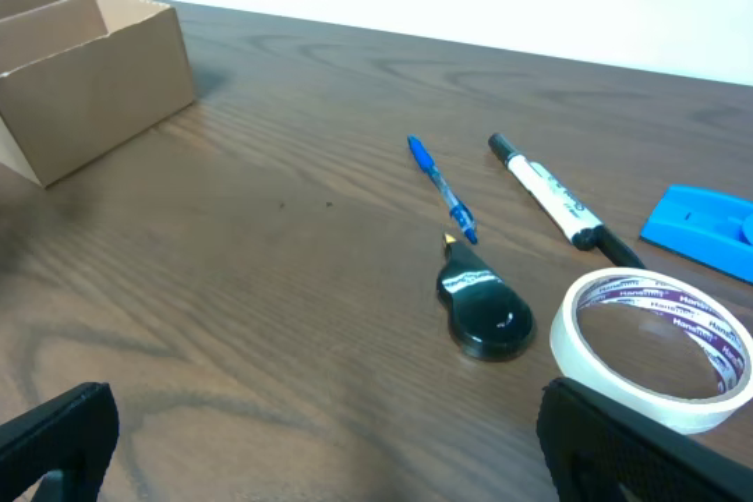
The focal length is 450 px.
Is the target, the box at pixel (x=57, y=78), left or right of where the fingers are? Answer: left
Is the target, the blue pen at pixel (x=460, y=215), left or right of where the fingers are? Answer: right
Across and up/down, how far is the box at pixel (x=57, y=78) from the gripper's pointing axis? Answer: left 21.9 cm, then up 4.6 cm
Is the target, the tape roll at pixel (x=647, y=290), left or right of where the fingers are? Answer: right
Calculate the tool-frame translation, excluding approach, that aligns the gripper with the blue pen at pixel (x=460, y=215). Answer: right 9.9 cm, then down 4.3 cm
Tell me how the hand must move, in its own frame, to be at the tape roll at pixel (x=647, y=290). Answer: right 19.0 cm, then down 6.0 cm, then forward 15.9 cm
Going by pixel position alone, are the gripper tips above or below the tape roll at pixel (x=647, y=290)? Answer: below
